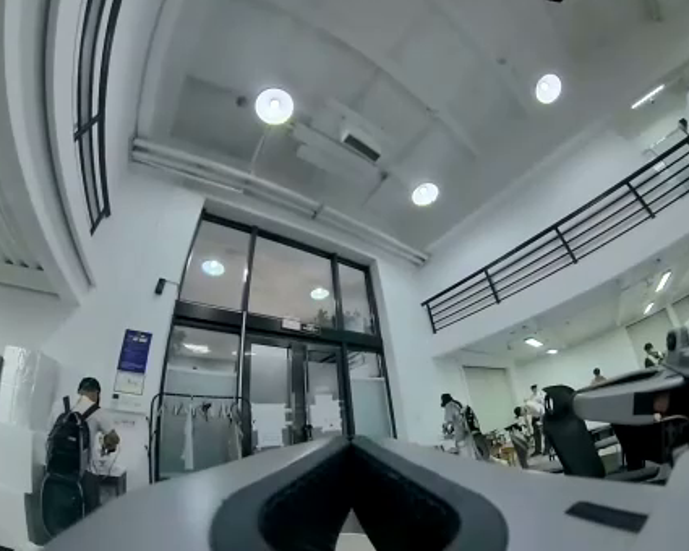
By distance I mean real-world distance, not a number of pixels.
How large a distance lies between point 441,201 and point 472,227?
787mm

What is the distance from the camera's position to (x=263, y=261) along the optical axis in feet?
11.873

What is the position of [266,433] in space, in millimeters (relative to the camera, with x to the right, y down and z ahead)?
(-881, 1731, 2303)

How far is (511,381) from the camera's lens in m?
5.267

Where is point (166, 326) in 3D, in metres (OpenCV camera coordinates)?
(-1.826, 0.466, 2.154)

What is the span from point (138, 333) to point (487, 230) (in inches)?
211.35

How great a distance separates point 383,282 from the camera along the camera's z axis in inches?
178.55

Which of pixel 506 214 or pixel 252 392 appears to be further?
pixel 506 214

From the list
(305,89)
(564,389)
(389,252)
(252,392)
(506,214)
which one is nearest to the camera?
(564,389)

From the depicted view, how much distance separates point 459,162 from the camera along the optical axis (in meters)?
4.148

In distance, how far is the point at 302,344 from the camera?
3.236 meters

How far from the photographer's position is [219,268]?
3.124m

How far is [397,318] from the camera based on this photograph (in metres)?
4.244

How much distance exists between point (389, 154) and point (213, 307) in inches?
142.88

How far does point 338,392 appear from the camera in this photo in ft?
10.222

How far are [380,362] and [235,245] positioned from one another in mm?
2920

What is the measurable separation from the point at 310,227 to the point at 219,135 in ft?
6.953

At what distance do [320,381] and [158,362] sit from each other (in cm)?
196.6

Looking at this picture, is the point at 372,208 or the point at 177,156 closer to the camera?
the point at 177,156

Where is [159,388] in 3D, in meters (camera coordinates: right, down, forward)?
(-1.764, 1.002, 1.838)

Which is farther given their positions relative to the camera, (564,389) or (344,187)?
(344,187)

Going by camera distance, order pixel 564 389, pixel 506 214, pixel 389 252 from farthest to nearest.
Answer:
pixel 389 252
pixel 506 214
pixel 564 389

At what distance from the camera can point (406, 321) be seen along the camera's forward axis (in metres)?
4.333
